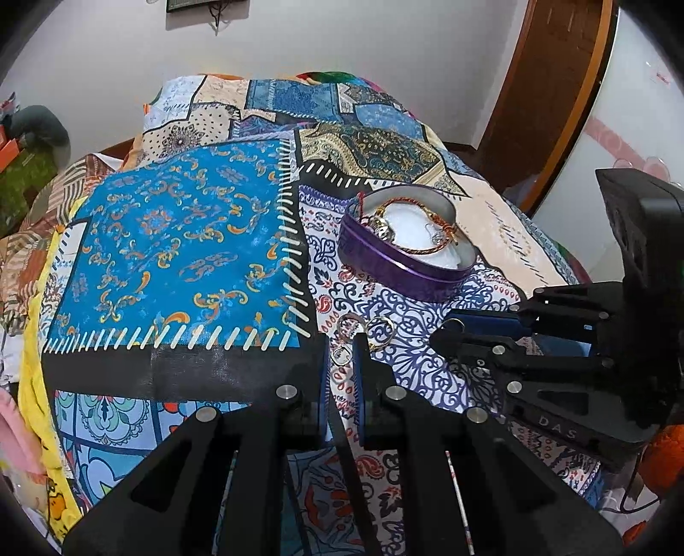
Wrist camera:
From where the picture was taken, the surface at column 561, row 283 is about 24.8 cm away.
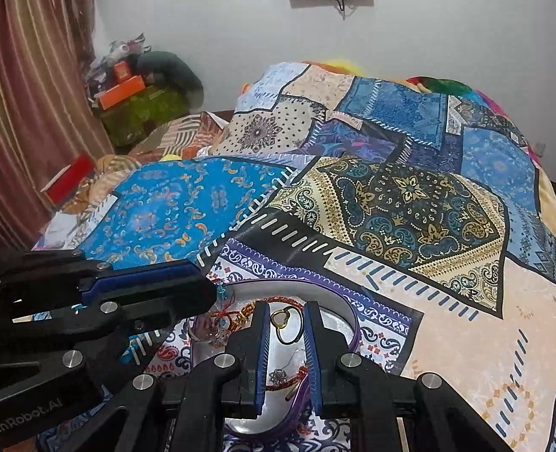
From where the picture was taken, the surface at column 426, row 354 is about 14.3 cm away.
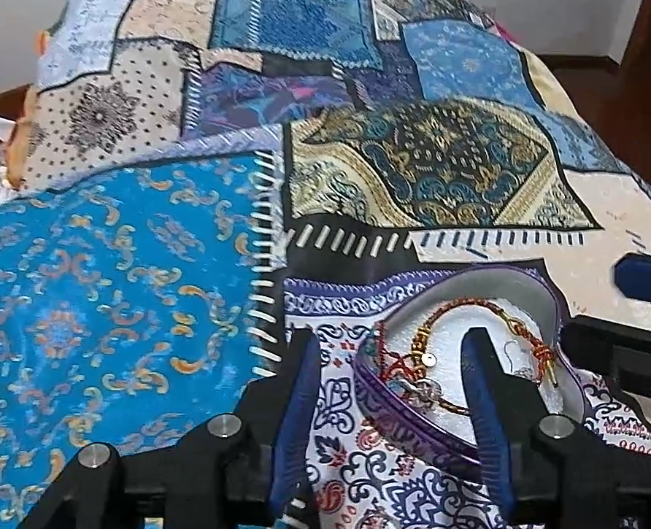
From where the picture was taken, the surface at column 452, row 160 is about 30.8 cm away.
